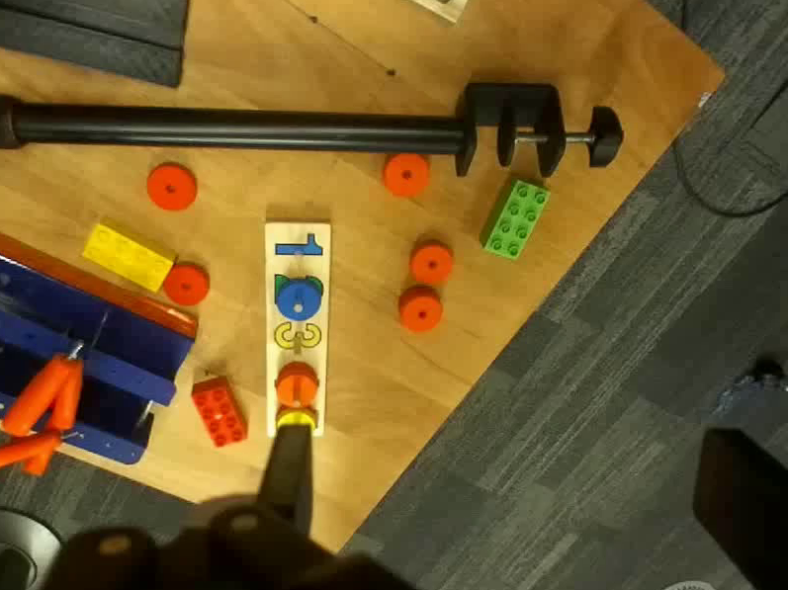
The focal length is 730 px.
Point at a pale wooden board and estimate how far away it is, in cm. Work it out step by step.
Location: (296, 266)
Edge pixels: (265, 330), (327, 330)
Apparent size = 327 - 265 = 62 px
Actual size: about 5.4 cm
Depth = focal length * actual size / apparent size = 730 * 5.4 / 62 = 63.6 cm
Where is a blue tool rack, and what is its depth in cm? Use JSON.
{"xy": [15, 315], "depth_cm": 53.1}
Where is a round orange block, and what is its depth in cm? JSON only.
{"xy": [405, 175], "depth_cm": 57.9}
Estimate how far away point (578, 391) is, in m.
1.83
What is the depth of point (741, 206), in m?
1.61
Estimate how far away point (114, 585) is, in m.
0.10
